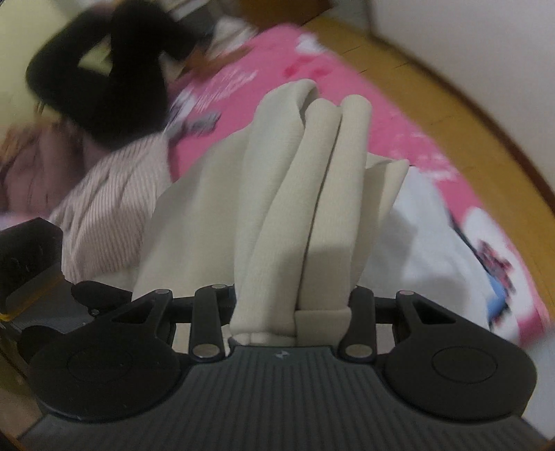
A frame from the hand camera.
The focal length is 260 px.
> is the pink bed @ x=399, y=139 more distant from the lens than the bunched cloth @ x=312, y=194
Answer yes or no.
yes
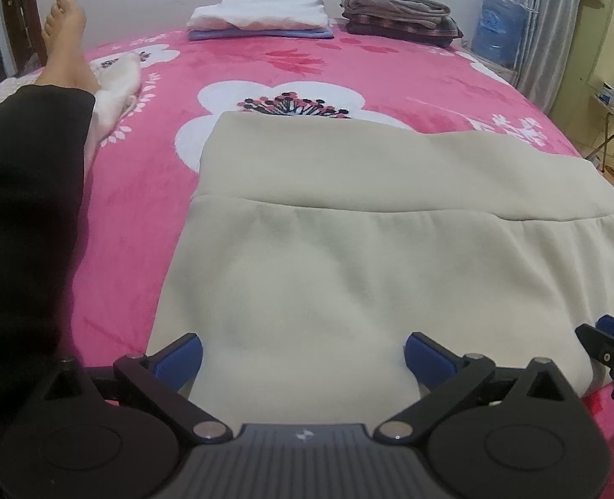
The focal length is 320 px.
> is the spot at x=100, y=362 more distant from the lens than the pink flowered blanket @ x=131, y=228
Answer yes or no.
no
